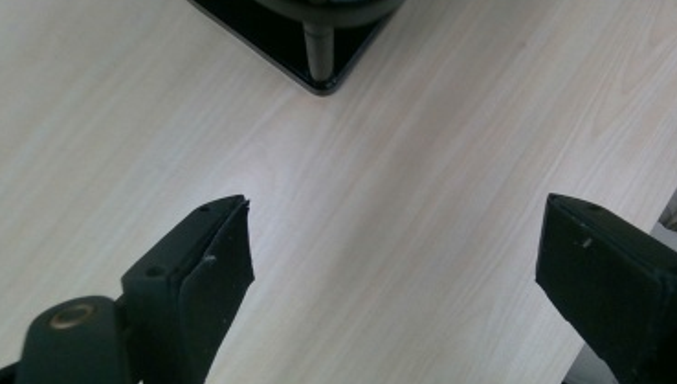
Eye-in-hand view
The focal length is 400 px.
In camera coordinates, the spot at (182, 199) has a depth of 26.3 cm.
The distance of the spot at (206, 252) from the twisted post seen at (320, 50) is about 16.2 cm.
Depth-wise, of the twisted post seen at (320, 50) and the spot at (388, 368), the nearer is the twisted post seen at (320, 50).
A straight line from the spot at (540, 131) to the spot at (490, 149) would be 3.9 cm long.
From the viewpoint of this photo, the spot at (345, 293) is 26.4 cm away.
